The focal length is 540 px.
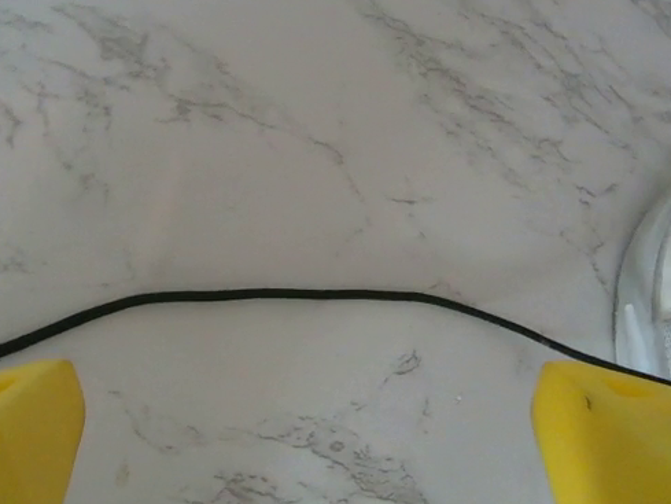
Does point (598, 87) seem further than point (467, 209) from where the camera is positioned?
Yes

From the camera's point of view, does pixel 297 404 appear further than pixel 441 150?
No

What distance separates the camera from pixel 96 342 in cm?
18.6

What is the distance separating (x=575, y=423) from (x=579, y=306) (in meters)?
0.201

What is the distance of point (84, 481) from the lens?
178mm

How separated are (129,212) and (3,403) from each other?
0.135m

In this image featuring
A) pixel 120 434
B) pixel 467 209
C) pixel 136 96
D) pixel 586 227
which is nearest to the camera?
pixel 120 434

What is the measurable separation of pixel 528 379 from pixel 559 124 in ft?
0.442

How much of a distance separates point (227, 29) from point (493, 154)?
140 mm

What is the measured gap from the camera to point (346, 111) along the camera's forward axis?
24.2 centimetres

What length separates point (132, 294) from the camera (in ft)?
0.636

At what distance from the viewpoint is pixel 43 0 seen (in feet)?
0.657

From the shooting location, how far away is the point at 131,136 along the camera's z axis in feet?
0.669

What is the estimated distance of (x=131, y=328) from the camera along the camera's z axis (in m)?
0.192

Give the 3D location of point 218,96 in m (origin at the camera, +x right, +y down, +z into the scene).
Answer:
(-0.049, -0.065, 0.221)

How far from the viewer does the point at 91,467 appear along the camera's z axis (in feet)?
0.588

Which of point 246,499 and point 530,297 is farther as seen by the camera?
point 530,297

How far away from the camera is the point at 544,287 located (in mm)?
264

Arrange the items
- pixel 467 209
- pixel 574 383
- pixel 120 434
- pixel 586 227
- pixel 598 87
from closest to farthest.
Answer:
1. pixel 574 383
2. pixel 120 434
3. pixel 467 209
4. pixel 586 227
5. pixel 598 87

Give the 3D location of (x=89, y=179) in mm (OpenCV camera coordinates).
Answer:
(-92, -27, 195)

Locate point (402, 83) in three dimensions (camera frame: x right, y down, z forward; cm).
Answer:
(3.2, -8.1, 25.7)

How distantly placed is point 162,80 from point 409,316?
0.143m

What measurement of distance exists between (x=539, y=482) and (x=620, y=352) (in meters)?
0.075
